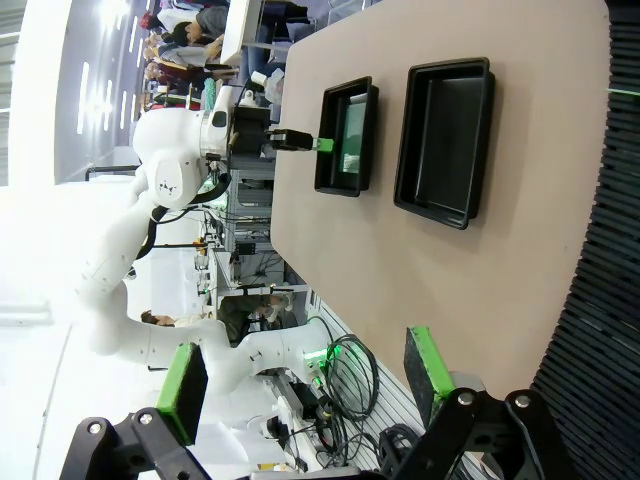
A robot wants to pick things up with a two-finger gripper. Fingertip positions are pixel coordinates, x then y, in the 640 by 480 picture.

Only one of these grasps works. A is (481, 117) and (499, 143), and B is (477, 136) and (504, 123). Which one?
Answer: B

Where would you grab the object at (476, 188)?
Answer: [[449, 91], [460, 50]]

